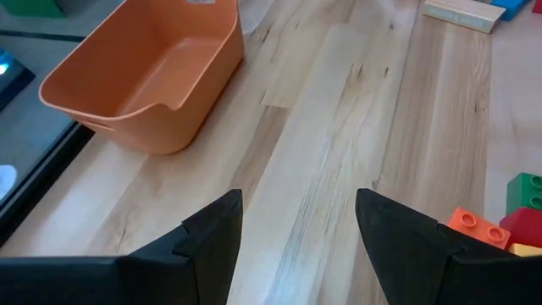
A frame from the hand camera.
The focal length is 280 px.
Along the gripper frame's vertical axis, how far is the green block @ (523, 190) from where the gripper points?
down by 3.1 cm
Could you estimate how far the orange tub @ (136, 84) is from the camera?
35.0 cm
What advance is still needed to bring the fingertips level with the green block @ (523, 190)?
7.0 cm
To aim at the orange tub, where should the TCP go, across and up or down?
left by 18.7 cm, up by 2.1 cm
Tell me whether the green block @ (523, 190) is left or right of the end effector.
right
